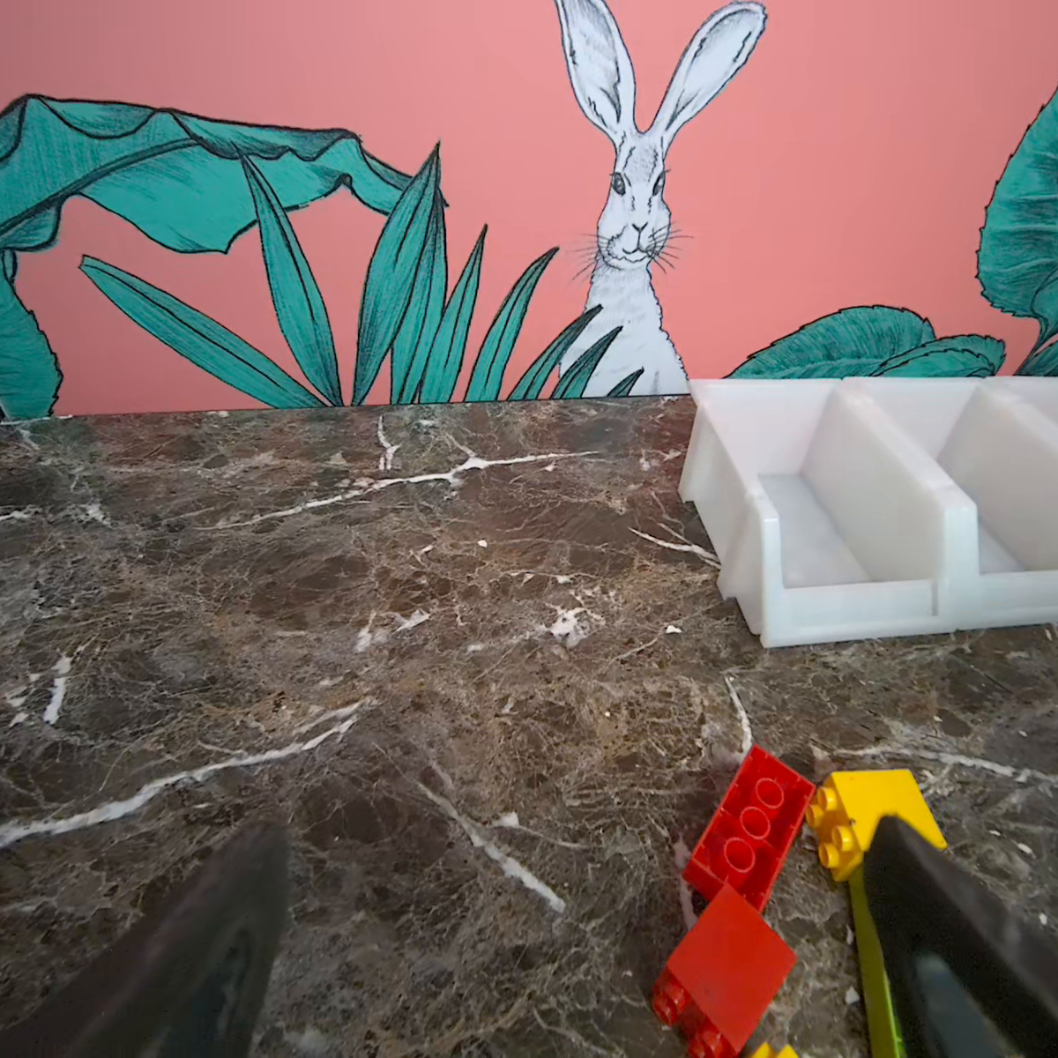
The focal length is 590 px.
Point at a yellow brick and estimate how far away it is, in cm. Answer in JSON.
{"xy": [854, 799], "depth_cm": 26.0}
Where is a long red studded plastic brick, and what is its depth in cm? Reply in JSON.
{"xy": [742, 846], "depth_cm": 24.7}
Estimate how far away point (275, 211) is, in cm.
44.1
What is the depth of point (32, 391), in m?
0.480
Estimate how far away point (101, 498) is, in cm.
40.3
